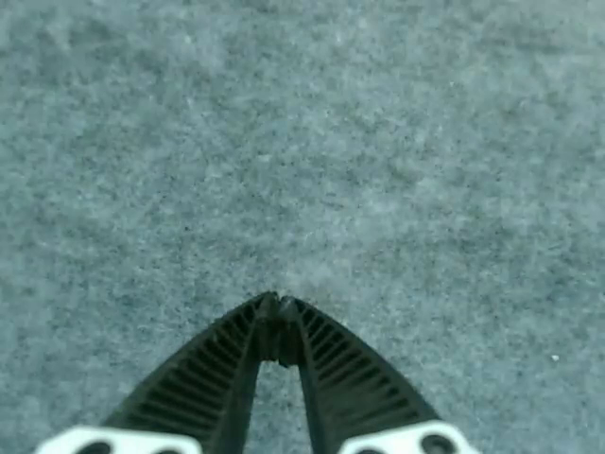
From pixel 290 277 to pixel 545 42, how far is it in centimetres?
13.0

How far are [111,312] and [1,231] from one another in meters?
0.045

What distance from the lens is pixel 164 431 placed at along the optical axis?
0.076 metres

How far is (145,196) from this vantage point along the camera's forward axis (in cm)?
14.3

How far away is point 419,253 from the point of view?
14.6 cm

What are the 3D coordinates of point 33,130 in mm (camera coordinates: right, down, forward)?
(-95, -33, 144)

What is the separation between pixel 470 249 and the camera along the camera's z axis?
0.147 m

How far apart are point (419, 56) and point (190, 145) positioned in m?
0.088

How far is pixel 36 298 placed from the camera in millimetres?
136

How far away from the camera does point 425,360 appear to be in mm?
140

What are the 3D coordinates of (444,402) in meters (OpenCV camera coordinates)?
(0.043, 0.057, 0.139)

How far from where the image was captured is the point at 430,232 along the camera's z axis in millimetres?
147

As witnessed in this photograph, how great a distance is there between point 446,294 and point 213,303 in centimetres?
7.8

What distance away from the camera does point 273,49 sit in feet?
0.504

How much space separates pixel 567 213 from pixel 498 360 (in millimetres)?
57

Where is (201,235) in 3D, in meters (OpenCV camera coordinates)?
(-0.037, 0.003, 0.142)

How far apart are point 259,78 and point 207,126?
0.025m

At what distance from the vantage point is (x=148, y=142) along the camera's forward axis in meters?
0.146
